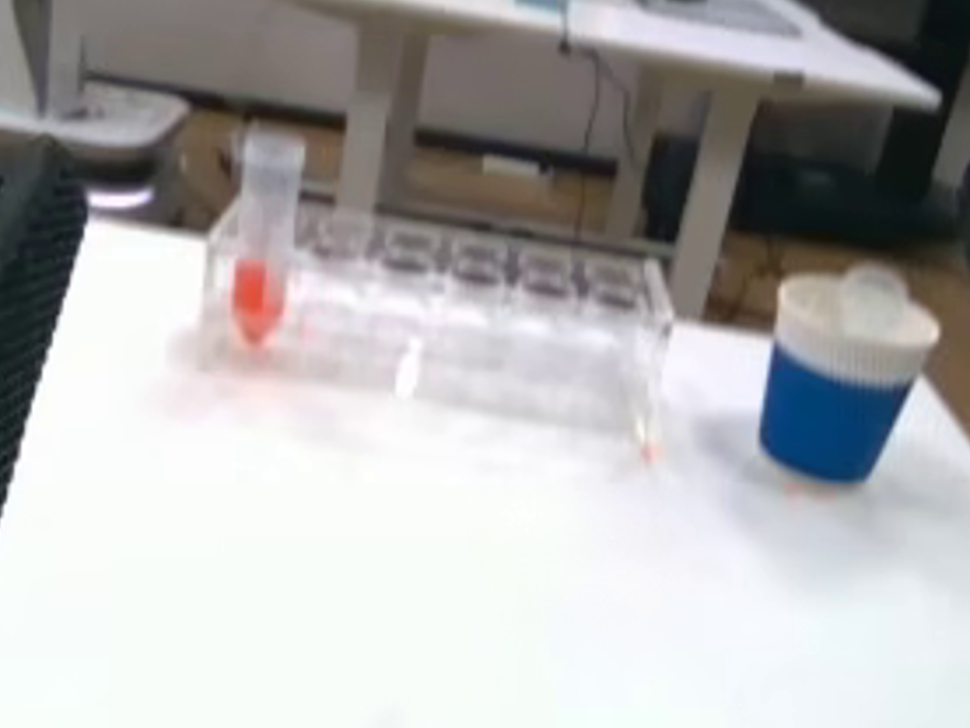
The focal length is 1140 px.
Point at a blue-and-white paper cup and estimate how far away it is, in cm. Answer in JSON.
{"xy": [852, 341], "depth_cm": 54.6}
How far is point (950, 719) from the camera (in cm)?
43.6
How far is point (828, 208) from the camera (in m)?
3.27
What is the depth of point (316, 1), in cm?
183.0
